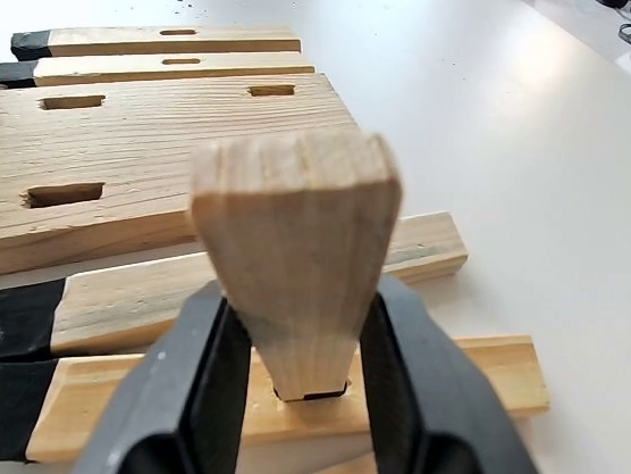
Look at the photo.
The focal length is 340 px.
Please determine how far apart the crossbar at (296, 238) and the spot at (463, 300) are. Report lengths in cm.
Approximately 14.2 cm

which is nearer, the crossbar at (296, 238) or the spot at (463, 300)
The crossbar at (296, 238)

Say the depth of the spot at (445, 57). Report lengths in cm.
Approximately 33.6 cm

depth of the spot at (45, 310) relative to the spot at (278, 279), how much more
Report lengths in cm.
Approximately 6.9 cm

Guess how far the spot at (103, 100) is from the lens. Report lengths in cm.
Approximately 21.1 cm

